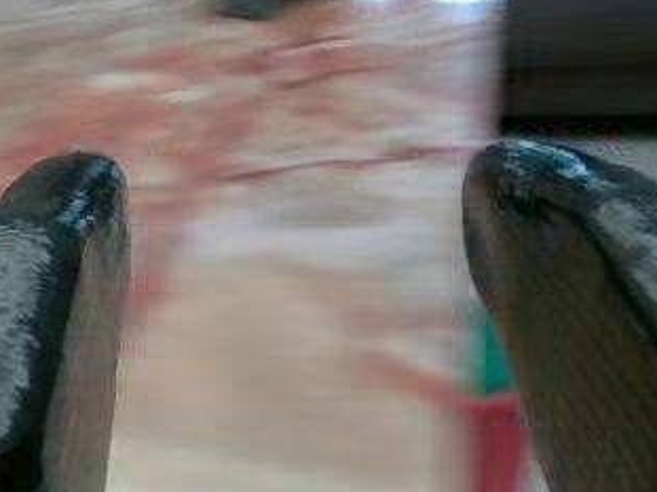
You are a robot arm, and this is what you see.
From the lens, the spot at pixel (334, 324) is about 0.341m away.
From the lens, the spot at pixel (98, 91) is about 0.594m away.
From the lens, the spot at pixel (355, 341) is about 0.331m away.
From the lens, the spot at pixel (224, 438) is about 0.286m away.
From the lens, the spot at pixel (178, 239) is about 0.404m away.
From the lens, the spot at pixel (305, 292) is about 0.362m away.
